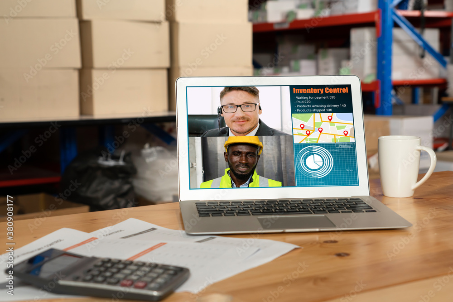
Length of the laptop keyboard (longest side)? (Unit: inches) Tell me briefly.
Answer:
Probably 10.5 in.
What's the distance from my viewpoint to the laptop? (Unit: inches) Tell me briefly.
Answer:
Close to 42.2 in.
